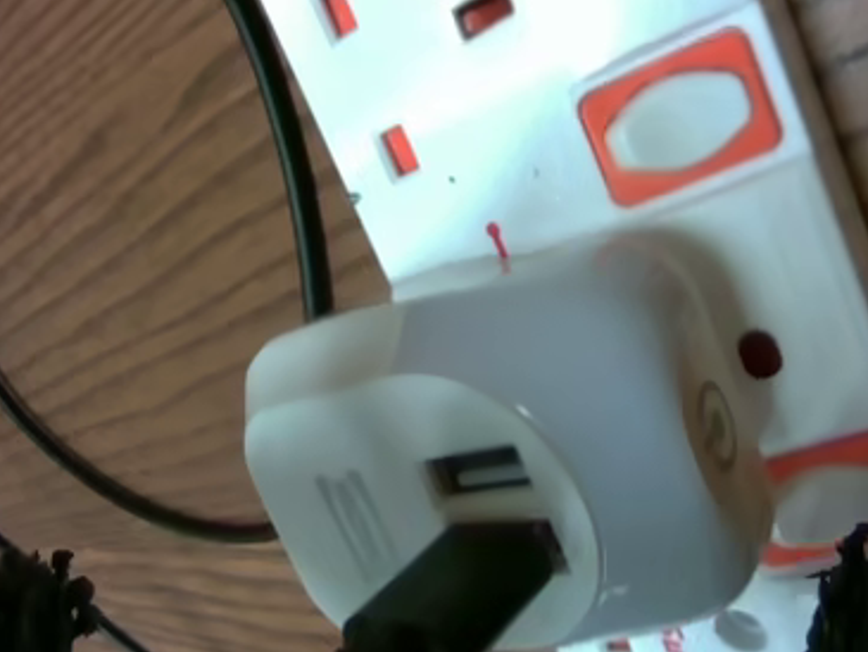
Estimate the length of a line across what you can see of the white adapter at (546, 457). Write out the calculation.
Physical size ≈ 6.5 cm
Endpoints: (282, 541), (740, 397)
Size in the image = √((740 − 282)² + (541 − 397)²) = 480 px
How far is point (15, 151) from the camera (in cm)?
21.6
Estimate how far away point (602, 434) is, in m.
0.08
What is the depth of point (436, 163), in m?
0.11
